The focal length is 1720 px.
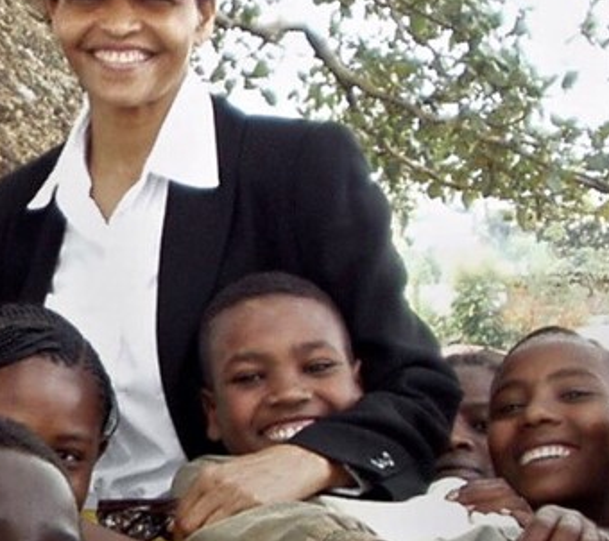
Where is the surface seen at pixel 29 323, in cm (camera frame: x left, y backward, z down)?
(48, -299, 9)

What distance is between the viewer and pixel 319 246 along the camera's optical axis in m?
3.21

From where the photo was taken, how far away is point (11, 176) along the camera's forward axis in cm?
355

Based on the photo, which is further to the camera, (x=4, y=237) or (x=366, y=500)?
(x=4, y=237)

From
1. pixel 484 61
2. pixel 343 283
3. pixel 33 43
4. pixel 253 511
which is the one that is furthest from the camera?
pixel 484 61

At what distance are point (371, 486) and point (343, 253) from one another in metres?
0.47

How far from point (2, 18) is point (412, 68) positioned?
4.41 metres

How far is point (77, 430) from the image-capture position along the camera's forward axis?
116 inches

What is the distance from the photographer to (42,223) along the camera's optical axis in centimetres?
341

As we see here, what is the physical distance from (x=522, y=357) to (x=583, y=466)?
0.26 metres

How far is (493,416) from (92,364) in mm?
895

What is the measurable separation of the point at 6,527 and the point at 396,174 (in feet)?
24.9

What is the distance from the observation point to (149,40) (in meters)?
3.37

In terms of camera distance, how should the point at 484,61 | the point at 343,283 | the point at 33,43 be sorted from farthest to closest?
1. the point at 484,61
2. the point at 33,43
3. the point at 343,283

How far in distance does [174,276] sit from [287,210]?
9.7 inches

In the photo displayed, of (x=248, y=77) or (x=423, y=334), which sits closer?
(x=423, y=334)

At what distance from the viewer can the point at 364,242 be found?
10.5 ft

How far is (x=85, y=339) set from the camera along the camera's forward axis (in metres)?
3.11

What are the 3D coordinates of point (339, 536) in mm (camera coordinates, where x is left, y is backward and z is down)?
(-52, -2549, 396)

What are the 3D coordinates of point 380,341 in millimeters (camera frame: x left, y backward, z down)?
(-138, -3144, 129)

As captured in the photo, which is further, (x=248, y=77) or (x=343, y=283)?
(x=248, y=77)

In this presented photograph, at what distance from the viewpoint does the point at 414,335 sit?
3.18m

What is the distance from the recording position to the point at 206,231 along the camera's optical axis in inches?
128
